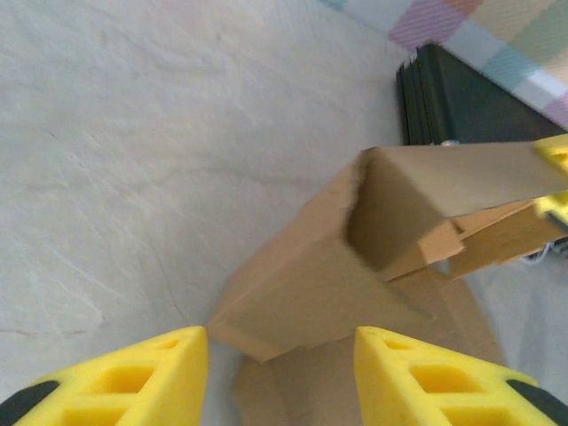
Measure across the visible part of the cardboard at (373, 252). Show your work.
True size ≈ 20.6 cm
Opposite edges: (237, 347), (530, 145)
Apparent size = √((530 − 237)² + (347 − 145)²) = 356 px
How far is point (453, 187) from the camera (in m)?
0.125
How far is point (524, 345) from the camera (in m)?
0.347
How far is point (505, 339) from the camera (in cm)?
33.9
